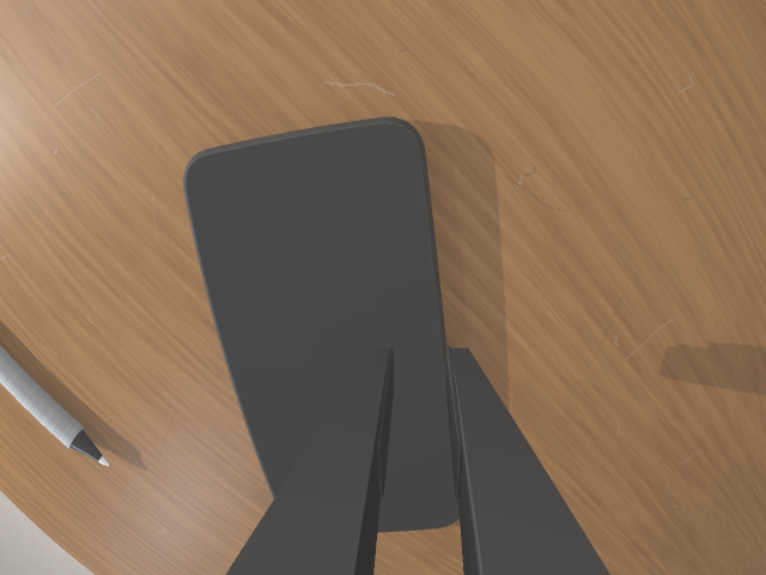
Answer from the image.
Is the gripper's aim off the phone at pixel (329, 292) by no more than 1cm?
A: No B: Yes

A

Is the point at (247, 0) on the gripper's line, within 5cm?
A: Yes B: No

B

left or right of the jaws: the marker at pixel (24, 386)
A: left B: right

A

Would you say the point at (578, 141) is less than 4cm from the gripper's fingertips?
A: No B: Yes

A

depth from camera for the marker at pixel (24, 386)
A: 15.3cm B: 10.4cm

A

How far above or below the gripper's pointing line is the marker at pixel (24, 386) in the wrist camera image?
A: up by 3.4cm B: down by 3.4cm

B

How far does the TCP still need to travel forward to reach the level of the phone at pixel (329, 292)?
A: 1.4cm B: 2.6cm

B

